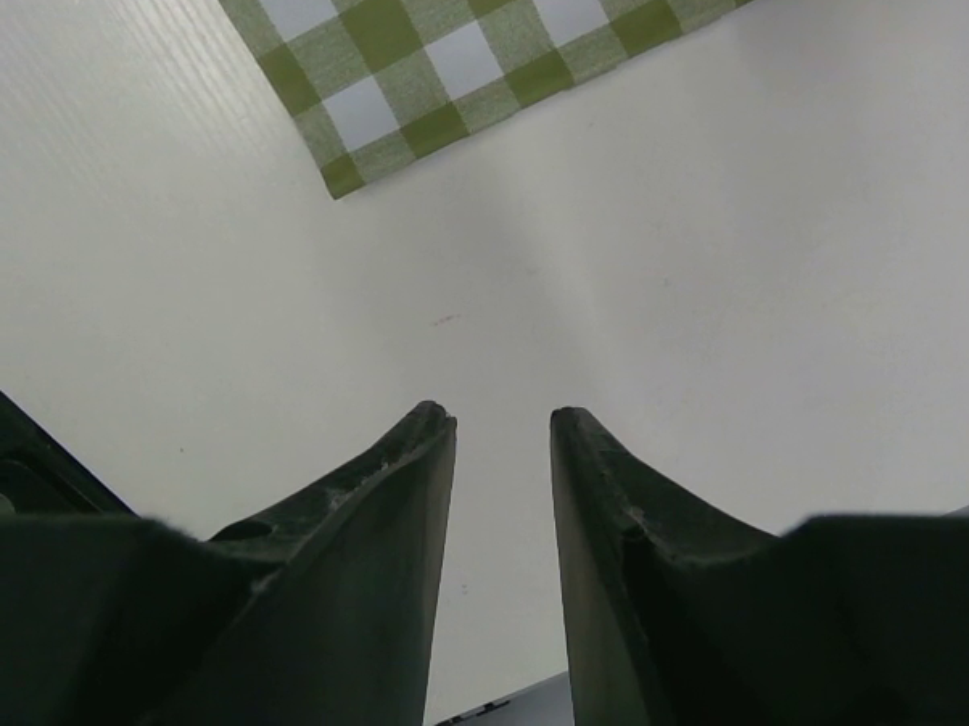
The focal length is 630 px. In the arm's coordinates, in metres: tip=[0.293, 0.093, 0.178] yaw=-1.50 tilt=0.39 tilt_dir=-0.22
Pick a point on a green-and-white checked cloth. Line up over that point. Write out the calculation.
Green-and-white checked cloth: at (395, 53)
Going straight down, the gripper lands at: (463, 207)
Error right in the image ≈ -0.025 m
Error up in the image ≈ 0.066 m
Image right, in the arm's axes = (cos(yaw), sin(yaw)) = (cos(-1.50), sin(-1.50)) = (0.071, -0.997)
Image up, in the arm's axes = (-sin(yaw), cos(yaw)) = (0.997, 0.071)
Move = error right × image right + error up × image up = -0.025 × (0.071, -0.997) + 0.066 × (0.997, 0.071) = (0.064, 0.030) m
Goal = tip + move = (0.293, 0.093) + (0.064, 0.030) = (0.357, 0.123) m
Length of the move = √(0.064² + 0.030²) = 0.071 m
Lined up already (within 0.02 m)? 0.071 ≥ 0.02, so no
